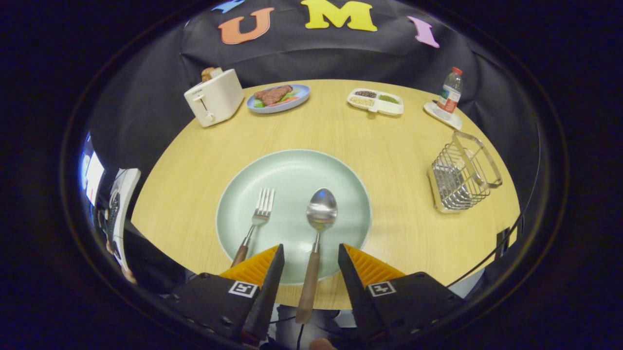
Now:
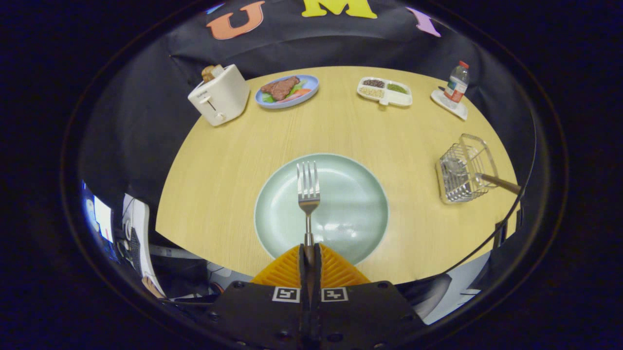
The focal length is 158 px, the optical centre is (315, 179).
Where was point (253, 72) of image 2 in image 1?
[252, 81]
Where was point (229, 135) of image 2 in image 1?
[215, 136]
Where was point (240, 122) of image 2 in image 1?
[228, 125]
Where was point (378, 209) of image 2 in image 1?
[360, 215]
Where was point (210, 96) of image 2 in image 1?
[203, 94]
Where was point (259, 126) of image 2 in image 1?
[245, 128]
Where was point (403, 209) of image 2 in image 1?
[391, 217]
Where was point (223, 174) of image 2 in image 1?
[200, 171]
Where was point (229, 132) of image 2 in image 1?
[216, 133]
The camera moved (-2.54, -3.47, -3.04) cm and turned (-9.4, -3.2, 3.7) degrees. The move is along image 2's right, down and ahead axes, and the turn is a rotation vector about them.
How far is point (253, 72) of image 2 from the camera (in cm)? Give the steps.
In image 1: (252, 81)
Lens distortion: too large to triangulate
Depth by eye ≈ 57.6 cm
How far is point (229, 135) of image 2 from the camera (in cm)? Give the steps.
In image 1: (215, 136)
Lens distortion: too large to triangulate
Depth by eye ≈ 35.6 cm
